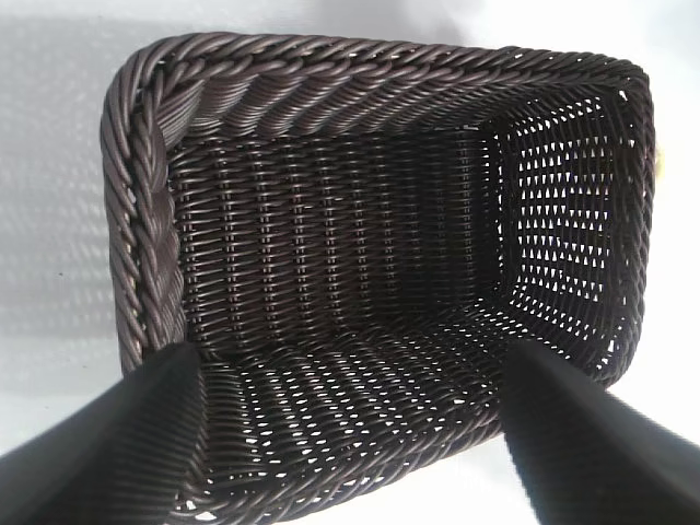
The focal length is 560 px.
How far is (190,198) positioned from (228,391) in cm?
9.6

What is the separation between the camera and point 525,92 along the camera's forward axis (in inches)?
10.86

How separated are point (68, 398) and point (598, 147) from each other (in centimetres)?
30.5

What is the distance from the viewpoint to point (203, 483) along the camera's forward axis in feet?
0.721

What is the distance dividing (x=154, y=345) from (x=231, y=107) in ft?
0.338

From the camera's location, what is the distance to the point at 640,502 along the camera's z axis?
0.074 m

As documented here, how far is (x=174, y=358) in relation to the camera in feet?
0.350

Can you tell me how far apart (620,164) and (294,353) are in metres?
0.202

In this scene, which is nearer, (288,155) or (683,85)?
(288,155)

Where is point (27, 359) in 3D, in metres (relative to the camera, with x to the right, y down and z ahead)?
(-0.157, 0.053, 0.272)

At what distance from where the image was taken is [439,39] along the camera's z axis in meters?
0.351

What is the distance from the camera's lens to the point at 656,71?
1.503 feet

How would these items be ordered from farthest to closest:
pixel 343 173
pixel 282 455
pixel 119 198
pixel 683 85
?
pixel 683 85, pixel 343 173, pixel 282 455, pixel 119 198

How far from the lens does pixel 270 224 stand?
295 millimetres

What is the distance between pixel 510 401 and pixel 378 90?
0.153 m

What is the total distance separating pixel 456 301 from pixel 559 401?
265 millimetres

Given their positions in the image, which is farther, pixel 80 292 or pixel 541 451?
pixel 80 292

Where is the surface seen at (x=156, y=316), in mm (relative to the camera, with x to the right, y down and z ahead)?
(-67, 23, 190)

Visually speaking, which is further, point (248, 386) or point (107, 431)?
point (248, 386)

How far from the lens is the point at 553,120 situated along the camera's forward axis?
321 mm

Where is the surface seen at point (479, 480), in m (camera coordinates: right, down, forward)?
(0.096, 0.182, 0.444)

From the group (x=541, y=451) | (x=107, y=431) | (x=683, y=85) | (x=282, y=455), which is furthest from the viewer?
(x=683, y=85)

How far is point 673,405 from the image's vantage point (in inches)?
21.25
